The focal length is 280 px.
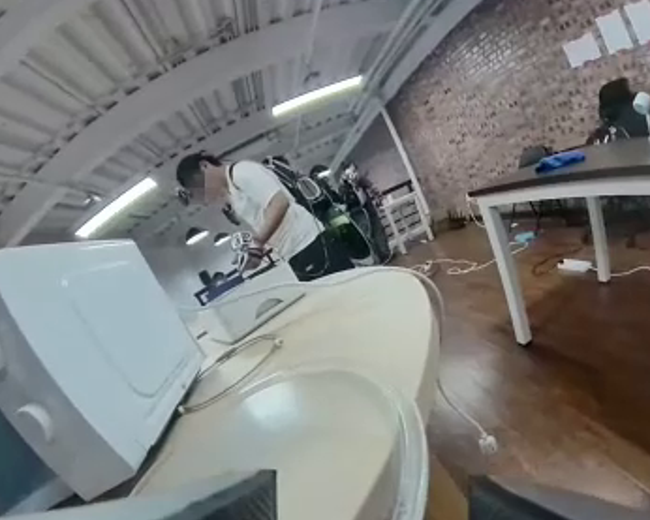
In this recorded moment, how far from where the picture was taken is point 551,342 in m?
0.914

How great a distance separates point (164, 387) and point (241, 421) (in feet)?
0.462

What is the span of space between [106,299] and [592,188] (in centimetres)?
88.0

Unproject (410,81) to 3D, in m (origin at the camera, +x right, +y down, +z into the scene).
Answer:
(1.030, -2.415, 3.556)

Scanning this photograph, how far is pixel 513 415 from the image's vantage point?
70.7 cm

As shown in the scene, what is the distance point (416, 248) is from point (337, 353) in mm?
3602

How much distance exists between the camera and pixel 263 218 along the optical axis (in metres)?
1.379

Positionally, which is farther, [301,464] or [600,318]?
[600,318]

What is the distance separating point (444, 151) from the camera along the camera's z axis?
3570mm

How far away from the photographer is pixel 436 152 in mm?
3741

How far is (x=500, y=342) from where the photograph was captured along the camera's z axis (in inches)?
43.18

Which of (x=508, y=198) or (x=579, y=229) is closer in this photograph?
(x=508, y=198)

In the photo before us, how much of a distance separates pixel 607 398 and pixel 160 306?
1.175 meters

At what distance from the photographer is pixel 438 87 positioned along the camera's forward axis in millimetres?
3146

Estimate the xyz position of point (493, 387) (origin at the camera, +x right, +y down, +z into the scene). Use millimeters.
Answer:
(637, 460, 874)

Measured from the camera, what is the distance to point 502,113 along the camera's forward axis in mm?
2449

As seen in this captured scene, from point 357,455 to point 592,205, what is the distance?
60.17 inches

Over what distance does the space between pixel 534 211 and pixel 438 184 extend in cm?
168.0

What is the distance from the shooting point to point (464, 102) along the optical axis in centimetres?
286.6

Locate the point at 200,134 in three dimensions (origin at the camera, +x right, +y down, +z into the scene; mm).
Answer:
(-1663, -1721, 3768)

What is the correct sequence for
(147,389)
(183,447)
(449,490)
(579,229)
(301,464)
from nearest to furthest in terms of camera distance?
(301,464), (183,447), (147,389), (449,490), (579,229)

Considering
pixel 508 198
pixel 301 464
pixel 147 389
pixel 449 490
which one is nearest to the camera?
pixel 301 464

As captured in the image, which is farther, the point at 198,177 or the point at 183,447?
the point at 198,177
